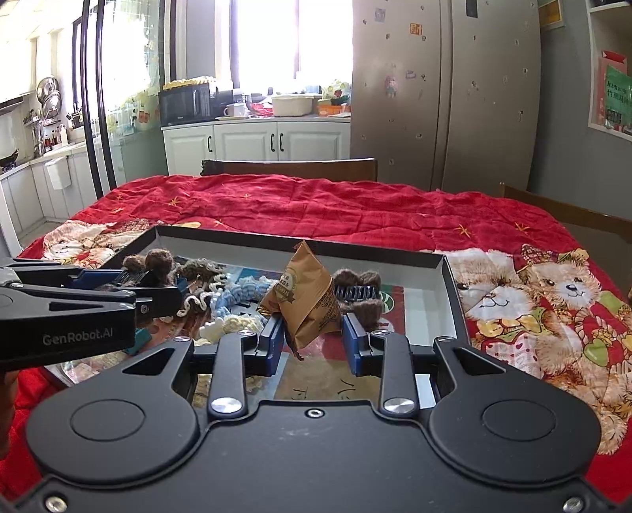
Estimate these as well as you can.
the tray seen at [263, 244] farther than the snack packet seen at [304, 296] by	160 millimeters.
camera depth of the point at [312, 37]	1722 millimeters.
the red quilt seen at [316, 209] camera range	424 millimeters.
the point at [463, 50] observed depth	943 millimeters.
